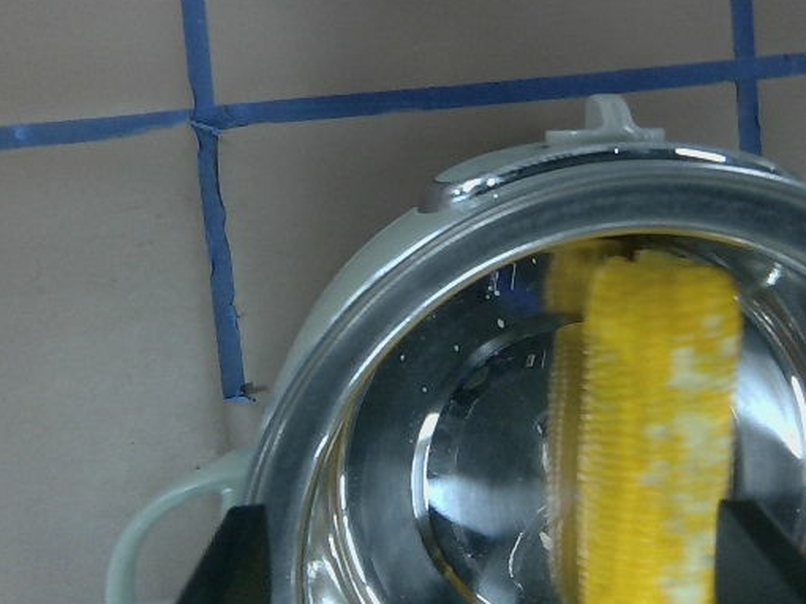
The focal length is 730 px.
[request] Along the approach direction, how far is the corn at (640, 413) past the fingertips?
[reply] 0.068m
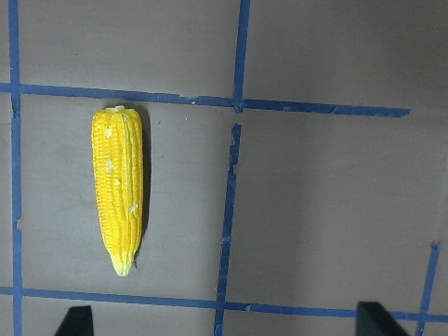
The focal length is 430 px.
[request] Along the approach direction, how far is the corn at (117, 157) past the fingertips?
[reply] 0.267m
